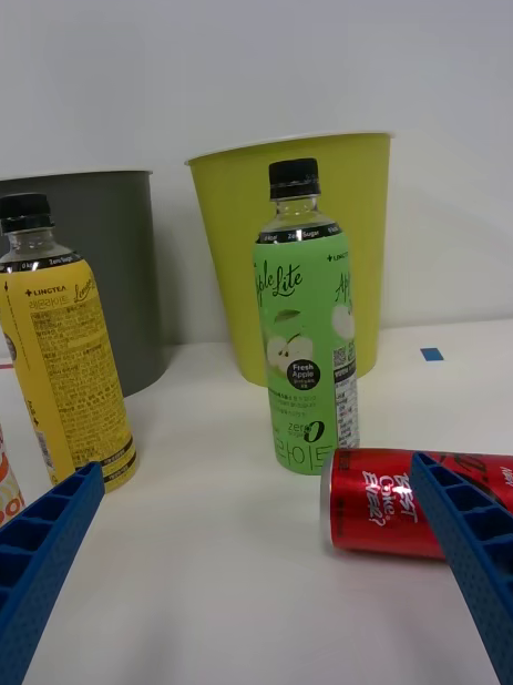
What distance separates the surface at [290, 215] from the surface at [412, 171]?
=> 33.8 cm
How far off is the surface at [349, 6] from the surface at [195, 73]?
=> 18.5 cm
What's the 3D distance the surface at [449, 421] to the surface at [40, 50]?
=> 60.9 cm
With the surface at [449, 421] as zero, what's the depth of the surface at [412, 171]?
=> 17.4 cm
